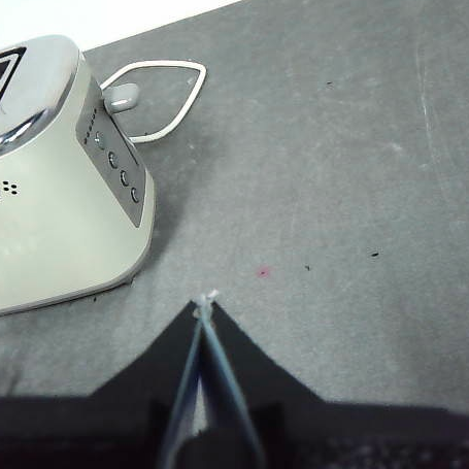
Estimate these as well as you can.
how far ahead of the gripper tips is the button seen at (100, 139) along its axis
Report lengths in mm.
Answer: That'd be 244 millimetres.
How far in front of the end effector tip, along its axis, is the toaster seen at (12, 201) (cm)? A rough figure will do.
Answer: 19 centimetres ahead.
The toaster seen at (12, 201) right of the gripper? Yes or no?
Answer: No
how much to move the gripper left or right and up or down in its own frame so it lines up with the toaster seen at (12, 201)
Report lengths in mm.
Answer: It's 136 millimetres to the left and 32 millimetres down.
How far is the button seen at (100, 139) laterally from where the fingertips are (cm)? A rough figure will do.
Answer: 8 centimetres to the left.
